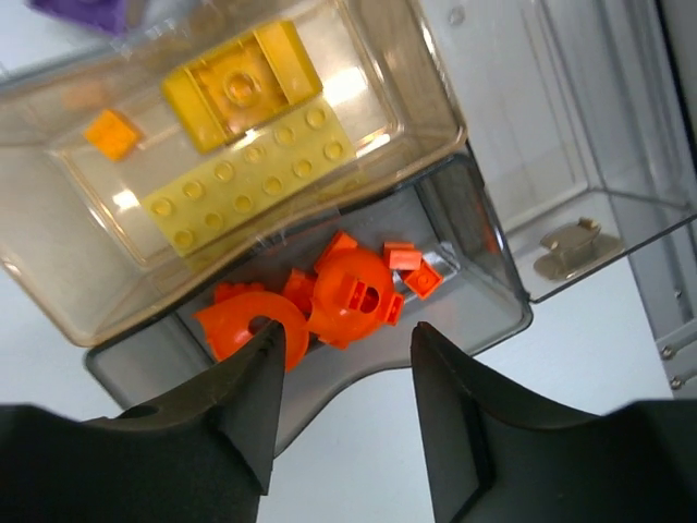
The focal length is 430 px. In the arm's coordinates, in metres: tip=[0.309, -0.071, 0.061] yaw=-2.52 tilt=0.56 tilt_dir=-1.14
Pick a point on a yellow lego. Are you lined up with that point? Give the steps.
Yellow lego: pixel (247, 81)
Spot straight below the gripper: (334, 279)
Offset right in the picture: about -0.034 m
Offset up in the picture: about 0.087 m
Picture right, in the arm's axes = (cos(yaw), sin(yaw)) = (cos(-2.52), sin(-2.52)) = (-0.813, -0.582)
Picture up, in the arm's axes = (-sin(yaw), cos(yaw)) = (0.582, -0.813)
Move = offset right * picture right + offset up * picture up = -0.034 * (-0.813, -0.582) + 0.087 * (0.582, -0.813) = (0.078, -0.051) m
Goal = tip + move = (0.309, -0.071) + (0.078, -0.051) = (0.387, -0.122) m
Length of the move = sqrt(0.078^2 + (-0.051)^2) = 0.093 m
Lined up (within 0.02 m)? 0.093 >= 0.02, so no
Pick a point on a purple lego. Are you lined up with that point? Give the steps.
Purple lego: pixel (112, 16)
Spot straight below the gripper: (334, 279)
Offset right in the picture: about -0.079 m
Offset up in the picture: about 0.107 m
Picture right, in the arm's axes = (cos(yaw), sin(yaw)) = (cos(-2.52), sin(-2.52)) = (-0.813, -0.582)
Picture up, in the arm's axes = (-sin(yaw), cos(yaw)) = (0.582, -0.813)
Move = offset right * picture right + offset up * picture up = -0.079 * (-0.813, -0.582) + 0.107 * (0.582, -0.813) = (0.127, -0.041) m
Goal = tip + move = (0.309, -0.071) + (0.127, -0.041) = (0.436, -0.112) m
Length of the move = sqrt(0.127^2 + (-0.041)^2) = 0.133 m
Lined up (within 0.02 m)? 0.133 >= 0.02, so no
